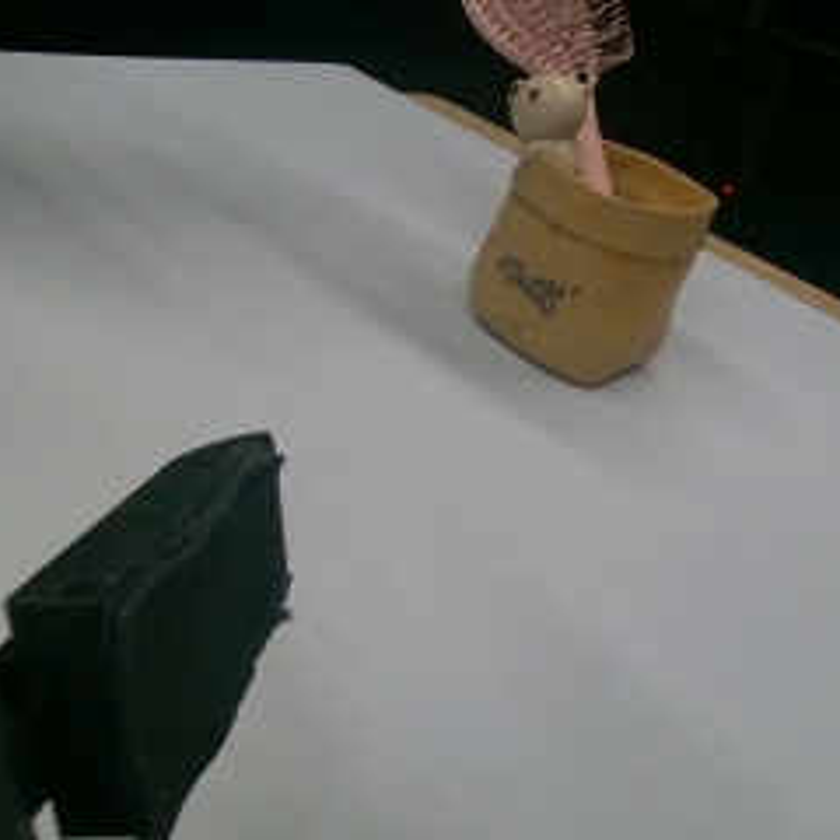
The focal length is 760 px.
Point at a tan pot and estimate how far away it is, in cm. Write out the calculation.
Location: (586, 253)
Endpoints: (497, 219), (673, 297)
Apparent size = √((673 - 497)² + (297 - 219)²) = 193 px
Physical size ≈ 7.5 cm
Depth = focal length × physical size / apparent size = 760 × 7.5 / 193 = 29.5 cm
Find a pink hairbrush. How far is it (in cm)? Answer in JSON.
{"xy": [561, 36], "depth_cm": 29.7}
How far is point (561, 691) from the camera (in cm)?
18.6
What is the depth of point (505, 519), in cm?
23.2
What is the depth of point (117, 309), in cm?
27.0
